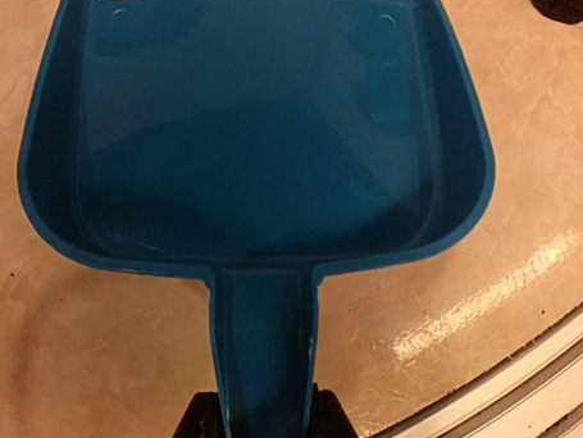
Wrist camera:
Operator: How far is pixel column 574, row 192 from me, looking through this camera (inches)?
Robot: I'd say 6.9in.
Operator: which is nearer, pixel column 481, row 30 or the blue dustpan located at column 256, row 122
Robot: The blue dustpan located at column 256, row 122 is nearer the lens.
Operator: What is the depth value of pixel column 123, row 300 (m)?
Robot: I'd estimate 0.171m.
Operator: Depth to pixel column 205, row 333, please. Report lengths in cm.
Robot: Roughly 17.0cm.
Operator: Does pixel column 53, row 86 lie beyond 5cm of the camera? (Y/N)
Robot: Y.
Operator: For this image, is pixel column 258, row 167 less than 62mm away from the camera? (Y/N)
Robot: N.
